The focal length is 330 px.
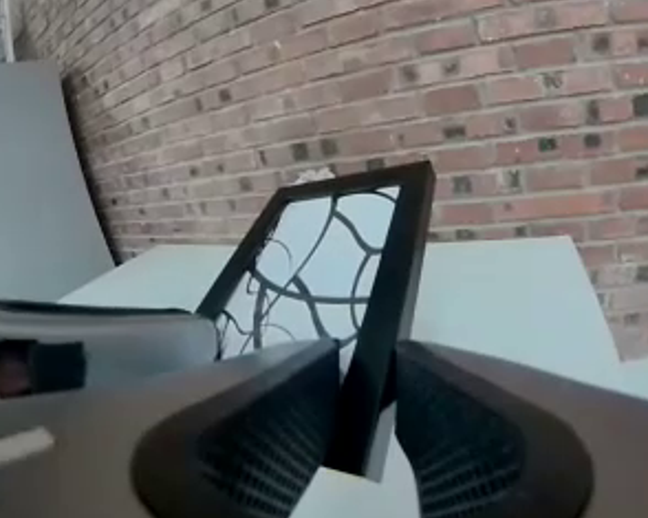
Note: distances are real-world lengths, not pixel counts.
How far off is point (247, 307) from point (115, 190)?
1289 millimetres

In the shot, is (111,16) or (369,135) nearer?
(369,135)

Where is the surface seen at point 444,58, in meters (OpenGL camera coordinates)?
(0.213, 0.355, -0.498)

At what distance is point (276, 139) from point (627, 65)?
735mm

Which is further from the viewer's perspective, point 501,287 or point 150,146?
point 150,146

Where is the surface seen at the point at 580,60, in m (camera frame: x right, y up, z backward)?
(0.433, 0.317, -0.394)

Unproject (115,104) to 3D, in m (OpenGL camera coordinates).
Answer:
(-0.720, 0.480, -0.964)

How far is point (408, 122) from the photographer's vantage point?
0.59 meters

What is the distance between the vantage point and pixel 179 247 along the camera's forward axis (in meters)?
1.06

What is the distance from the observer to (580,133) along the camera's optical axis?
45.4 cm

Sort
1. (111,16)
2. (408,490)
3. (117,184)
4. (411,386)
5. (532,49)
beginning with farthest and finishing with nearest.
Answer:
(117,184)
(111,16)
(532,49)
(408,490)
(411,386)

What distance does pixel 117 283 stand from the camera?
891 mm

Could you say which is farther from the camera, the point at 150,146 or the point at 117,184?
the point at 117,184

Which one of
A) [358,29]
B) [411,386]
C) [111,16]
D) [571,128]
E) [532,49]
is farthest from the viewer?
[111,16]

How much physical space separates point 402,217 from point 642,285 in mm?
735

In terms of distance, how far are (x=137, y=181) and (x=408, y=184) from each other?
116.7cm

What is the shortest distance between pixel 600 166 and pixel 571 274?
227 mm

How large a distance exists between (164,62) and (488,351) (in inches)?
39.61

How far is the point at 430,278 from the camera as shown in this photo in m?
0.55

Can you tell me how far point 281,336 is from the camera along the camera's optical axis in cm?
14.8

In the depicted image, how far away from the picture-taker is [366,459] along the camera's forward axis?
0.11 m

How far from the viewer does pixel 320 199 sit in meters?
0.18

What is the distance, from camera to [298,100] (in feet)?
2.19
